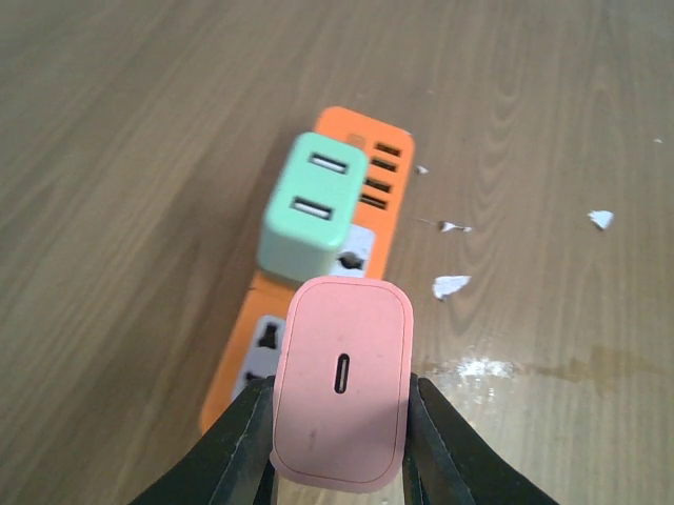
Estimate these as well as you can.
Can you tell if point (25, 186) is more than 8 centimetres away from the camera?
Yes
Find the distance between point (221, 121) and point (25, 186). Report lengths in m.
Approximately 0.097 metres
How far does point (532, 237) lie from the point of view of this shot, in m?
Approximately 0.238 metres
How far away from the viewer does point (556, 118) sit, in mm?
Approximately 283 millimetres
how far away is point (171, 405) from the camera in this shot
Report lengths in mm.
Approximately 165 millimetres
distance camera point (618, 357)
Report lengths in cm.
Approximately 21.9 centimetres
